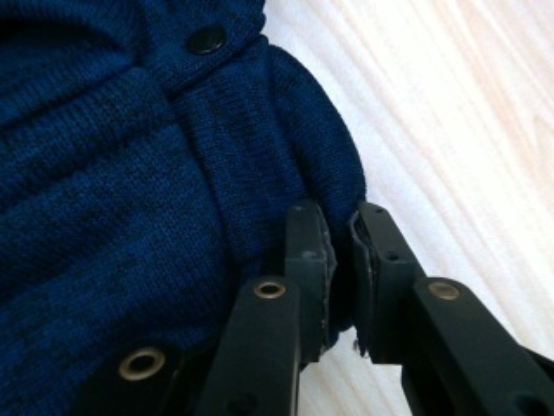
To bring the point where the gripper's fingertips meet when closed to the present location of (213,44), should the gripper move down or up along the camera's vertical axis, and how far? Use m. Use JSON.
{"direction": "up", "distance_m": 0.047}

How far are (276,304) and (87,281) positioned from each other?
0.153 feet

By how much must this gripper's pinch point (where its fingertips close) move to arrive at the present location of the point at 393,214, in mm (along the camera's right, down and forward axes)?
(30, -4, 32)

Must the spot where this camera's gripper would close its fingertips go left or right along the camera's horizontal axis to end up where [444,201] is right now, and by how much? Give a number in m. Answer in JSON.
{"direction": "right", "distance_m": 0.052}

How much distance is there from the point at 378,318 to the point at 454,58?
136mm

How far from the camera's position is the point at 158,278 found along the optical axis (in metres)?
0.087

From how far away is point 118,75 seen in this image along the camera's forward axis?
0.088 m

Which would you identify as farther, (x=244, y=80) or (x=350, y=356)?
(x=350, y=356)

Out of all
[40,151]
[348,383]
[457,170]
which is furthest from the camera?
[457,170]

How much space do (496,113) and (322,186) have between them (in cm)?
11.0

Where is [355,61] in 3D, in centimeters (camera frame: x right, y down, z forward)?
(3.3, -6.0, 15.3)

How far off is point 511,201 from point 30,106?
168 millimetres

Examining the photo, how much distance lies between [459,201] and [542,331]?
62mm

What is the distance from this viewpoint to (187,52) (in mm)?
94

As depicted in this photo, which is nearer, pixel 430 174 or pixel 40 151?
pixel 40 151

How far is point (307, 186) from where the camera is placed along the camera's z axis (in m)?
0.101

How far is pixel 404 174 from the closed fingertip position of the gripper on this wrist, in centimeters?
5.4

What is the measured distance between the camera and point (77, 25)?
3.40 inches

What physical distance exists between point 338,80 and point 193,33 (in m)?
0.072

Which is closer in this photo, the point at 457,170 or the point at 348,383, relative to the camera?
the point at 348,383

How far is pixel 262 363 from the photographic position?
54mm

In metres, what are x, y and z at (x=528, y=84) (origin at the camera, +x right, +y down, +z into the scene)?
(0.116, -0.057, 0.164)

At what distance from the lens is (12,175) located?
0.081 m

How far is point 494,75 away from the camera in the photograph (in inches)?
6.39

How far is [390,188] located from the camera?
0.146m

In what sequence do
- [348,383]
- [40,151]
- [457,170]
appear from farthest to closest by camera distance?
[457,170]
[348,383]
[40,151]

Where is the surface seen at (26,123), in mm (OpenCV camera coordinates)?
(-53, -18, 83)
